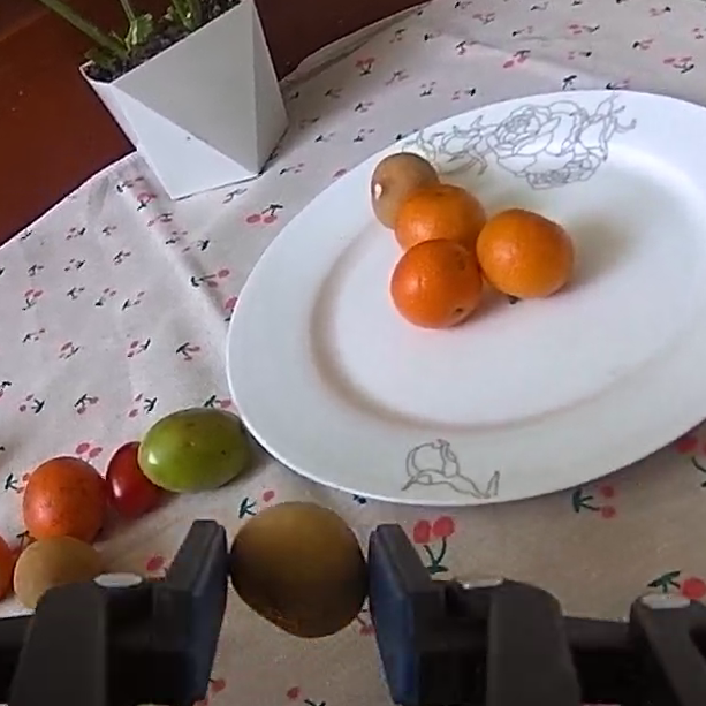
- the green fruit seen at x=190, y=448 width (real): 36 millimeters
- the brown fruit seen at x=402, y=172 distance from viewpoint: 315 millimeters
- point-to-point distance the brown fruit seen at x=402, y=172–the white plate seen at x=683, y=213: 105 millimeters
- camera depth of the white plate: 268 millimeters
